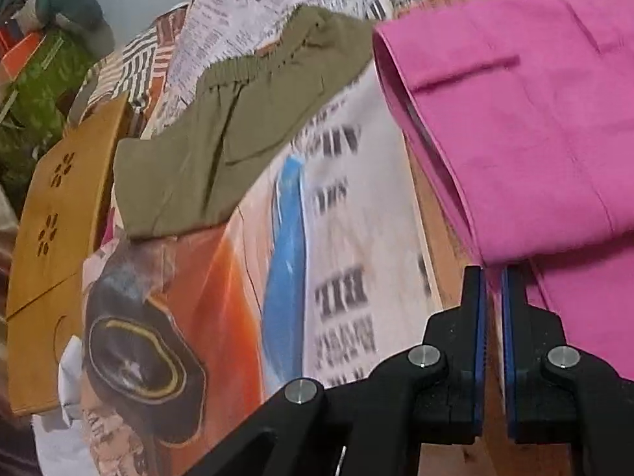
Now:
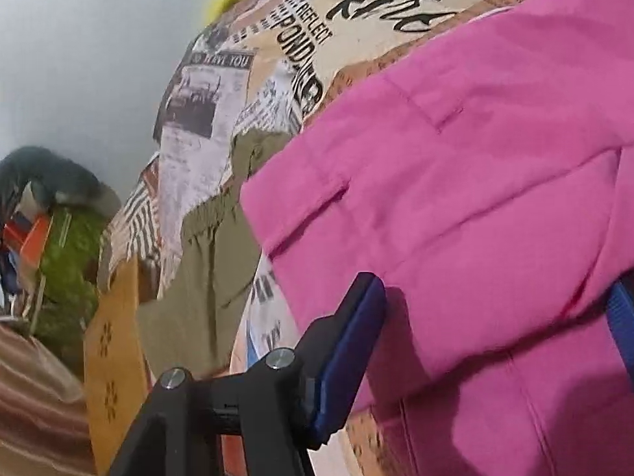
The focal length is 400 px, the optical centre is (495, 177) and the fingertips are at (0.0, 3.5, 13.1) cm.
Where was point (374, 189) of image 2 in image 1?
[545, 71]
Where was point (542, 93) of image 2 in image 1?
out of view
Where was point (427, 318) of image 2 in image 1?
[607, 183]
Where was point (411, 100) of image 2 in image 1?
[580, 20]
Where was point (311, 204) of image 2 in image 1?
[484, 58]
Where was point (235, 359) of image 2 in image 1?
[237, 218]
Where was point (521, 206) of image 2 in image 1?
out of view
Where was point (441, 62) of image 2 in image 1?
[610, 6]
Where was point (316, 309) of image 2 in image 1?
[473, 148]
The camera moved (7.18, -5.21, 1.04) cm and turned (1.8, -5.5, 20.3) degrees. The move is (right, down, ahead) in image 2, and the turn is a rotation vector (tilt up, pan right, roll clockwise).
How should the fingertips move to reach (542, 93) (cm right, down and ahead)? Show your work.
Match in image 1: out of view, so can't triangulate
Estimated depth: about 17.9 cm
Right of the camera = (x - centre x) * depth / focal length = (542 - 495) * 17.9 / 400 = 2.1 cm
Down from the camera = (y - centre y) * depth / focal length = (93 - 177) * 17.9 / 400 = -3.8 cm
Offset = (right, down, depth) - fingertips = (2.1, -3.8, 17.9) - (0.0, 3.5, 13.1) = (2.1, -7.3, 4.8) cm
Is that point where the fingertips would close? no
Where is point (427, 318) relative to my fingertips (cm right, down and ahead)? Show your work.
Match in image 1: (607, 183)
Lens distortion: small
With the camera's turn undone = (607, 183) rotated by (-1.8, 5.5, -20.3) degrees = (646, 148)
Parallax in x = 646 - 427 = 219 px
Pixels from centre = 646 - 495 = 151 px
Depth = (focal length * move right - pixels from centre * move ahead) / parallax = (400 * 7.18 - 151 * 1.04) / 219 = (2872 - 157.04) / 219 = 2714.96 / 219 = 12.4 cm
Right of the camera: about -2.2 cm
Down from the camera: about 4.6 cm
Offset = (right, down, depth) - fingertips = (-2.2, 4.6, 12.4) - (0.0, 3.5, 13.1) = (-2.2, 1.1, -0.7) cm
Is that point where the fingertips would close? maybe
